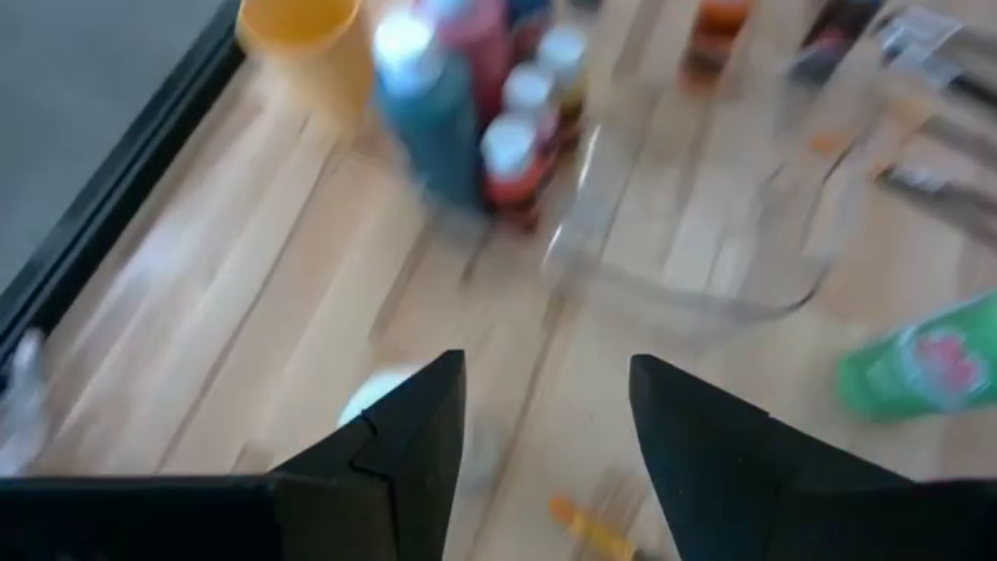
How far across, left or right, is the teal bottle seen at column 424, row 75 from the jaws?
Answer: left by 4.6cm
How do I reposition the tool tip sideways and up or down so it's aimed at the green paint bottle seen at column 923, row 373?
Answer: right by 19.1cm; down by 6.6cm
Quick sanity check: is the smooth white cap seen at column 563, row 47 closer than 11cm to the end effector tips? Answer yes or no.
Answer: no
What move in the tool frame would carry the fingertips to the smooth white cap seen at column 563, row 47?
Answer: right by 2.4cm; up by 8.6cm; forward by 22.5cm
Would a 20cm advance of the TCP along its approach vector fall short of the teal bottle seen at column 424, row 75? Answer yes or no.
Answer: no
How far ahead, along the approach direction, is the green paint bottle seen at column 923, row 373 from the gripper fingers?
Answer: approximately 11.5cm
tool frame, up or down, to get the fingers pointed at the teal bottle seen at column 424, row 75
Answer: up
